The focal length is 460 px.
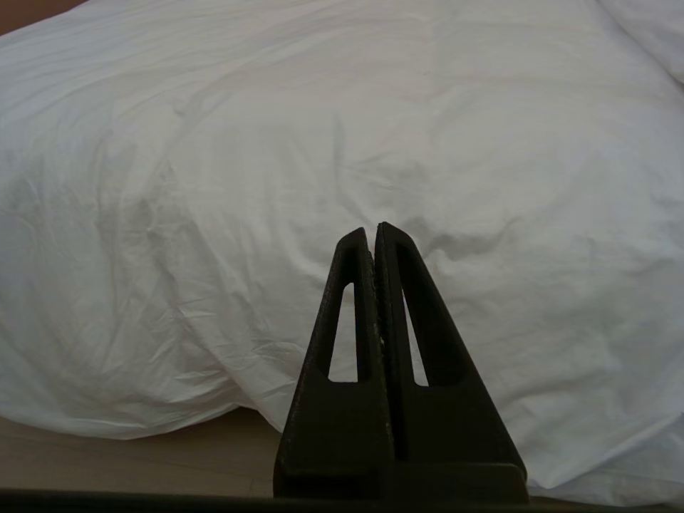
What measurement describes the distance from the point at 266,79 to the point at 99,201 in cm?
25.9

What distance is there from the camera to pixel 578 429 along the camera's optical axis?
0.514 meters

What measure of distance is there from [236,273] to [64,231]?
0.226 meters

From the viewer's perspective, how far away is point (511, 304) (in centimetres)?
47.2

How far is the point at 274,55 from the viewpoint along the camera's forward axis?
0.683m

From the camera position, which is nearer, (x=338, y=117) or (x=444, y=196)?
(x=444, y=196)

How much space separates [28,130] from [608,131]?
26.27 inches

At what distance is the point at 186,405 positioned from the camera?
0.614 meters

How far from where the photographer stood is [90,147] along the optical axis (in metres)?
0.540

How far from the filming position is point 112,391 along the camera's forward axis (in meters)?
0.589

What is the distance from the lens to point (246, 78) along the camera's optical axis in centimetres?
61.2

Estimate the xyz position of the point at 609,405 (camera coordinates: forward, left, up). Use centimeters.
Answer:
(49.7, -28.4, -15.9)

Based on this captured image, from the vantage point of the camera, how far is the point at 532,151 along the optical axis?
0.494 m

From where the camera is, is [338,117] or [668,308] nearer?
[668,308]

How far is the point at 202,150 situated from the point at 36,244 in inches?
9.44

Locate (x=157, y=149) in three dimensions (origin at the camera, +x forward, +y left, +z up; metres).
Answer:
(0.532, 0.212, 0.122)

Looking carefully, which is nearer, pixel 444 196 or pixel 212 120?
pixel 444 196

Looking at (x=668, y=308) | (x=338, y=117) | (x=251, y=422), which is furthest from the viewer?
(x=251, y=422)

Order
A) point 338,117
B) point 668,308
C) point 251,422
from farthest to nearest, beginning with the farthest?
point 251,422 > point 338,117 > point 668,308

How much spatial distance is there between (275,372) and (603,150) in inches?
16.79

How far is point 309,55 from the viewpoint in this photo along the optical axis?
2.218 feet

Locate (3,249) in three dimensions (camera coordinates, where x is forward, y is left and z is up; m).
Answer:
(0.568, 0.422, 0.008)

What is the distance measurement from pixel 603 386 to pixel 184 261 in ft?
1.523
